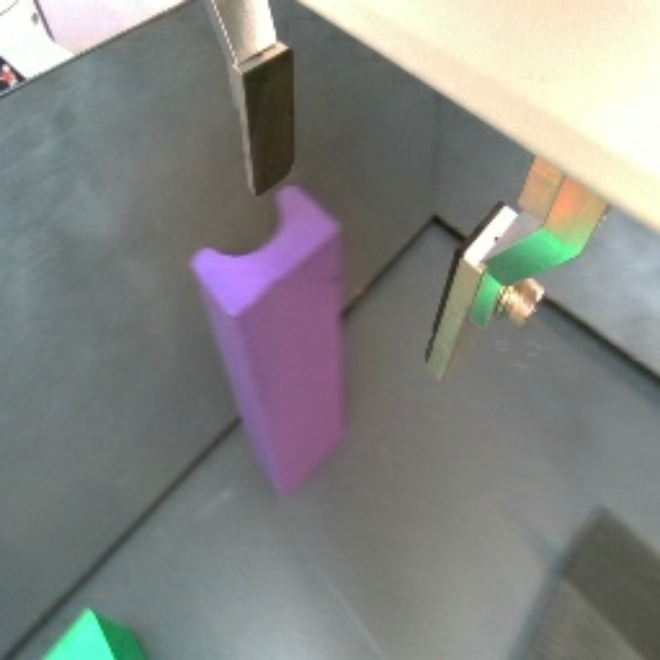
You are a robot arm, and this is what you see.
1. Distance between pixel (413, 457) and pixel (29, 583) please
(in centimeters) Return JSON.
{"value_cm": 25.3}
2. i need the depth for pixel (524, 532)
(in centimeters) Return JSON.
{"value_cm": 26.3}
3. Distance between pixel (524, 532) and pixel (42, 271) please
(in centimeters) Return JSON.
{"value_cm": 32.9}
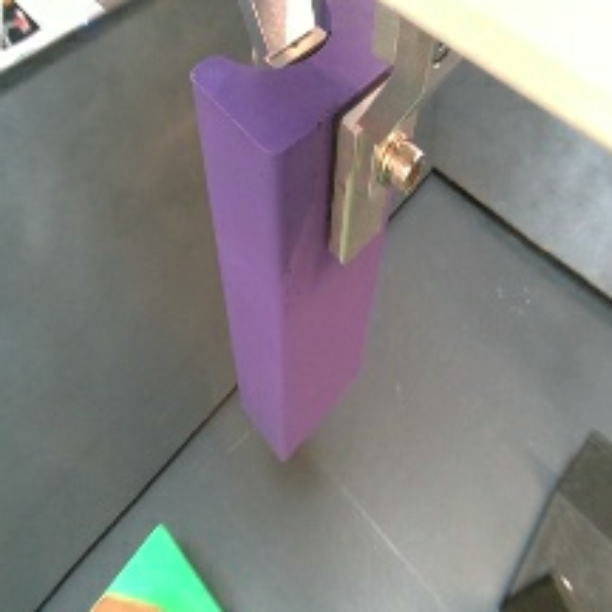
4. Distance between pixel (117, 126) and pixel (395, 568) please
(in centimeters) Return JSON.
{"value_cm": 28.9}
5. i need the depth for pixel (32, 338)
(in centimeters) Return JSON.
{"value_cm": 26.8}
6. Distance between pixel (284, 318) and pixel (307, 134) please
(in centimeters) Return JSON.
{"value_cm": 6.2}
